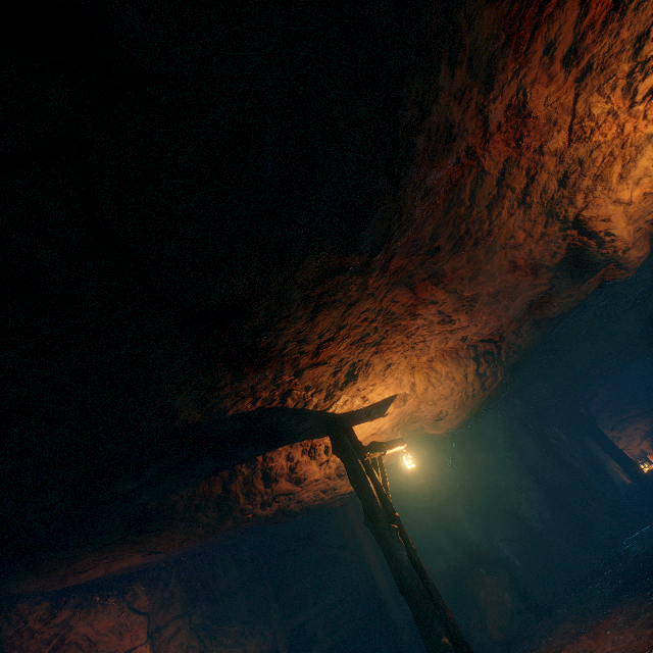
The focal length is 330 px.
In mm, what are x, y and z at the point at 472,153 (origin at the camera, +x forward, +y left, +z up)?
(3996, -1792, 2117)

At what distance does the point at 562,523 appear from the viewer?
11547mm

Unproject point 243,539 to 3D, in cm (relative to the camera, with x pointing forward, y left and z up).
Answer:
(1107, 282, -721)

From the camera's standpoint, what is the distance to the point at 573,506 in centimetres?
1143

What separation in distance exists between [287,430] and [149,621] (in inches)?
321

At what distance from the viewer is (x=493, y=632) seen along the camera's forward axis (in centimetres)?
774

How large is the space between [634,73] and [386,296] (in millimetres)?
3834

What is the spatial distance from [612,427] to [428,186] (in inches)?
858

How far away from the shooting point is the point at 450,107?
3.23 metres

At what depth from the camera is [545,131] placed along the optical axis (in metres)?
4.16

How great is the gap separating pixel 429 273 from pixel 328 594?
11.9 meters

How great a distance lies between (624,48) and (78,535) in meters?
9.30

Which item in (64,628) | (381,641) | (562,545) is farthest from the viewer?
(562,545)

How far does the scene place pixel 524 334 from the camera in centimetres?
788

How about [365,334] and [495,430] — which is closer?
[365,334]

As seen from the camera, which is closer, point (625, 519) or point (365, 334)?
point (365, 334)

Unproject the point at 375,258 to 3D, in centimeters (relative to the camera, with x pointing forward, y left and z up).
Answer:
(401, -61, 83)

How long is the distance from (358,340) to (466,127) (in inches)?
123

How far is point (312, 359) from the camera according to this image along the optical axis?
4785 millimetres

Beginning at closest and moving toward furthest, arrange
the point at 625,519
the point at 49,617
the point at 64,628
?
the point at 49,617
the point at 64,628
the point at 625,519

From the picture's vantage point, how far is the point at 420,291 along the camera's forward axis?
5.58m

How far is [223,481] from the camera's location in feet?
19.9

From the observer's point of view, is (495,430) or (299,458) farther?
(495,430)
